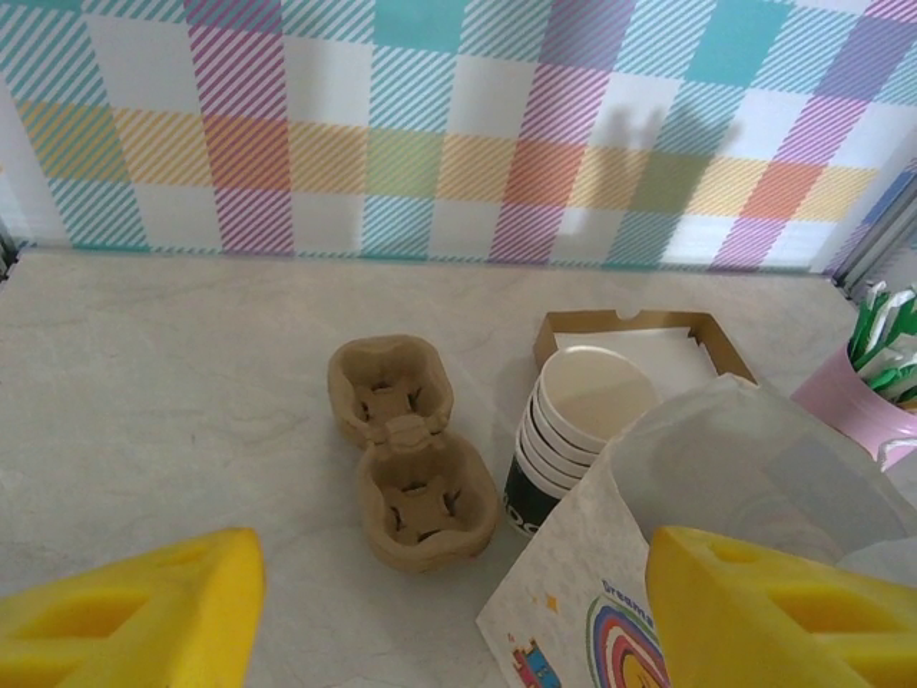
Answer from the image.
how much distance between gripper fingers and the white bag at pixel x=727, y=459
0.291m
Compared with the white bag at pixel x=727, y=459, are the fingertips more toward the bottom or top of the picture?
bottom
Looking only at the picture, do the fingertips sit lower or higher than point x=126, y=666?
higher
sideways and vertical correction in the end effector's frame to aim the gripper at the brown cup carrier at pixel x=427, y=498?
0.019m to the left and 0.256m down
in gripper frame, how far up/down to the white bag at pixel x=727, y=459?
0.134m down
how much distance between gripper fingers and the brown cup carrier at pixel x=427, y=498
0.401m
